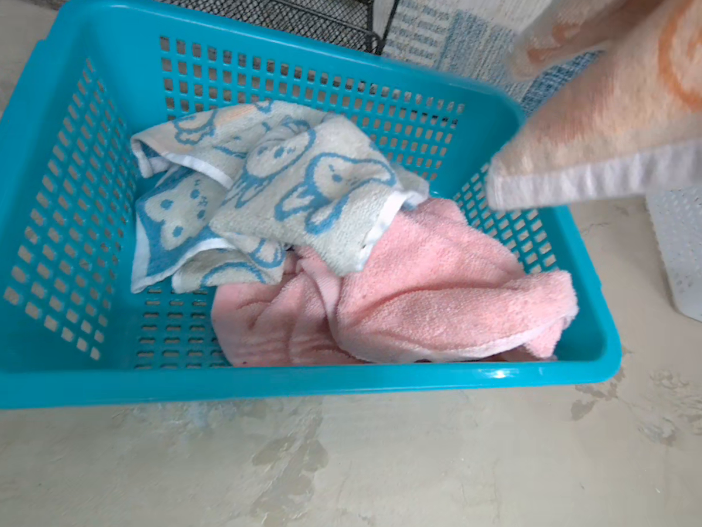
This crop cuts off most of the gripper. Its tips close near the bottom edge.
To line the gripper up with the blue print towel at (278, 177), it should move 52 mm to the left and 42 mm up.
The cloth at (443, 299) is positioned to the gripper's right.
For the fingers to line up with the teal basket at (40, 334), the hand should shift 164 mm to the left.
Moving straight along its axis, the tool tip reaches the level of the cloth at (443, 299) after 160 mm.
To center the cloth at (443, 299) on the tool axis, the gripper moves 43 mm to the right and 29 mm down.
